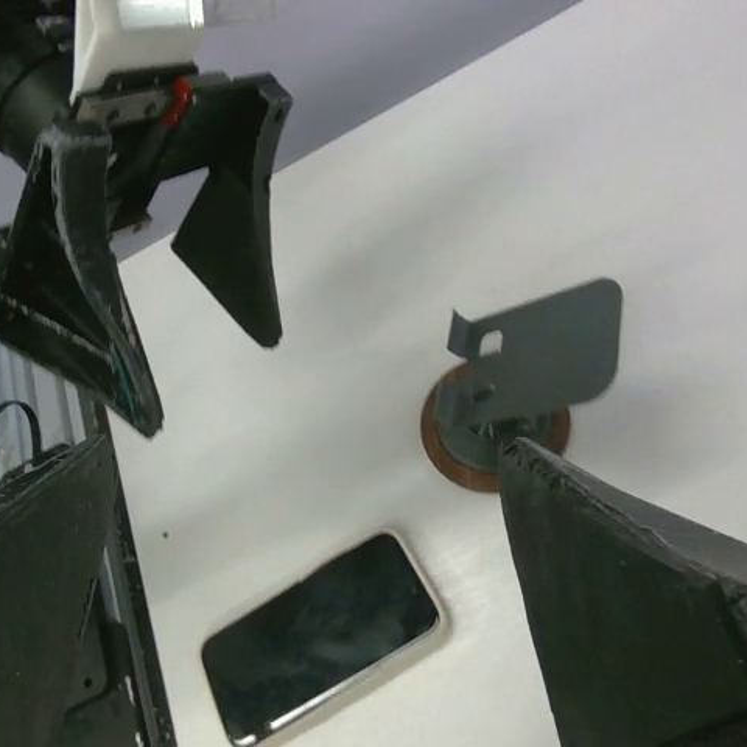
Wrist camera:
How far away does the phone at (350, 615) sit from the point where this was shot?
A) 223 millimetres
B) 1276 millimetres
C) 714 millimetres
D) 399 millimetres
D
How far sideways must you move the gripper to be aligned with the phone at (350, 615)?
A) 24 millimetres to the left
B) 24 millimetres to the right
B
